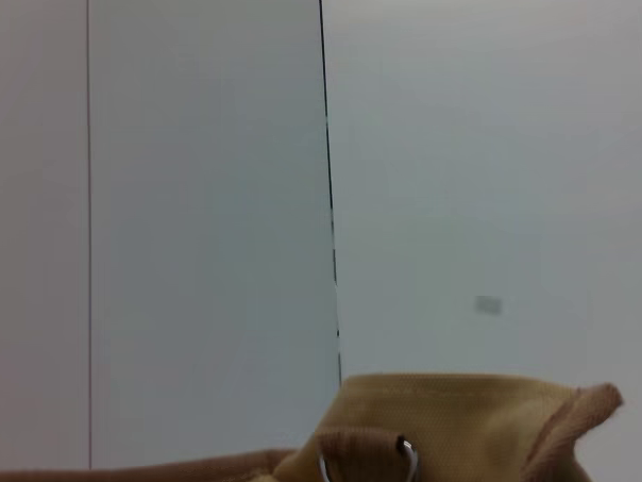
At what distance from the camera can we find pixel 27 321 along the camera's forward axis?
1.544 feet

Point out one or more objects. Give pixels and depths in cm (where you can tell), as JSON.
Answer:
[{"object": "metal ring", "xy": [368, 477]}, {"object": "grey panelled wall", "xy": [208, 202], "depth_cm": 65.0}]

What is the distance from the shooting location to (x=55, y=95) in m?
0.515

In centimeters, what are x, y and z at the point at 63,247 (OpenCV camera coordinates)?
(-20.0, 0.5, 50.3)

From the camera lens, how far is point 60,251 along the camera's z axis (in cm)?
50.0

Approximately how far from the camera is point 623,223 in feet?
2.384

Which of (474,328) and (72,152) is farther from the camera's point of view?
(474,328)

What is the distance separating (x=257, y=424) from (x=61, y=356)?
247 millimetres

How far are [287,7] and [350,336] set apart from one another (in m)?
0.422

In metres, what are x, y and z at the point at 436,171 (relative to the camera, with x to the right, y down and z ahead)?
(0.143, -0.086, 0.807)

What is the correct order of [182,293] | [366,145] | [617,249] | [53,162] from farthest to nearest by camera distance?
[366,145], [617,249], [182,293], [53,162]

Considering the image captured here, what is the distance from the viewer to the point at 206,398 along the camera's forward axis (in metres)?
0.612

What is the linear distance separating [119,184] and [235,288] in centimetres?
17.0

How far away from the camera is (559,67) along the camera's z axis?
76.6 cm

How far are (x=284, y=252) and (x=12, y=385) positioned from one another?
0.353 meters

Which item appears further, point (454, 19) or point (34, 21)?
point (454, 19)

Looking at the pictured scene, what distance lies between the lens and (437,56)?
821mm

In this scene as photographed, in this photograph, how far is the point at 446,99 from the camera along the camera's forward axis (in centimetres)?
81.1
